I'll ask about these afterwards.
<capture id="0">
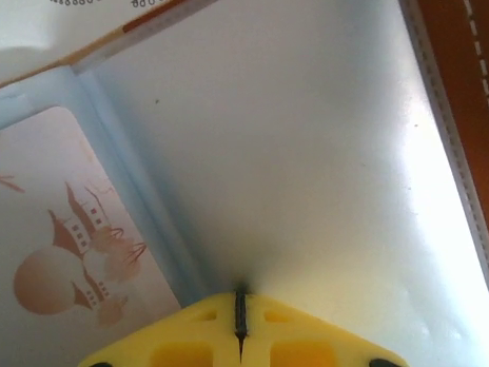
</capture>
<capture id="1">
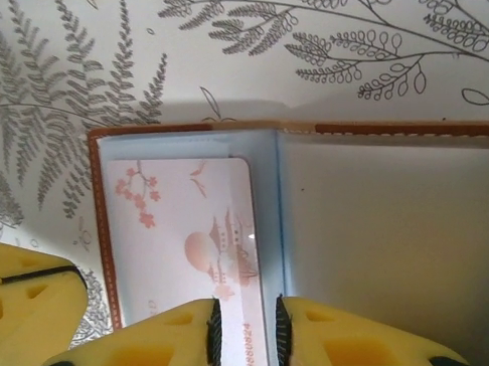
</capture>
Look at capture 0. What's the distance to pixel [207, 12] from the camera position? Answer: 7 cm
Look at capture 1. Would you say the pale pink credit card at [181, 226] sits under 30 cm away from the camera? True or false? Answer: true
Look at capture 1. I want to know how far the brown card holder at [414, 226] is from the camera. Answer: 10 cm
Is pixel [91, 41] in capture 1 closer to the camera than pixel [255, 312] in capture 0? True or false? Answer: false
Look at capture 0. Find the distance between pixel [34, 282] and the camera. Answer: 8 cm
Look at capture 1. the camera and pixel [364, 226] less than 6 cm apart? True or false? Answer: false
